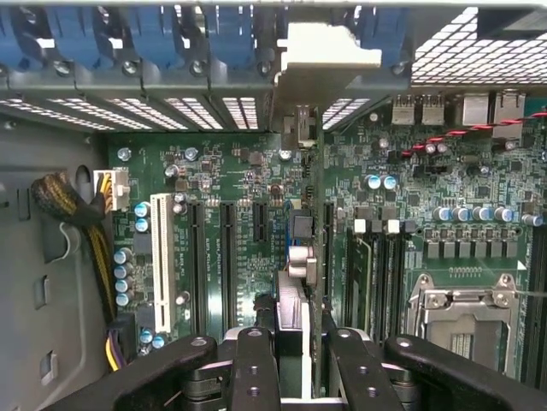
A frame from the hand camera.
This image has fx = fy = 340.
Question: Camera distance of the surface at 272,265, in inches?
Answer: 8.6

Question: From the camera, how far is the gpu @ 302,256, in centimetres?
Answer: 12.9

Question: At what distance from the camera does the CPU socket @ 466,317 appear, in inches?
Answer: 8.7

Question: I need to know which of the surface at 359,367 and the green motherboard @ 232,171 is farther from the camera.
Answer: green motherboard @ 232,171

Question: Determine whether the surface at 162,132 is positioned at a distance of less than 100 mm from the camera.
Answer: No

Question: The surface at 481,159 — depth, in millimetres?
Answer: 214

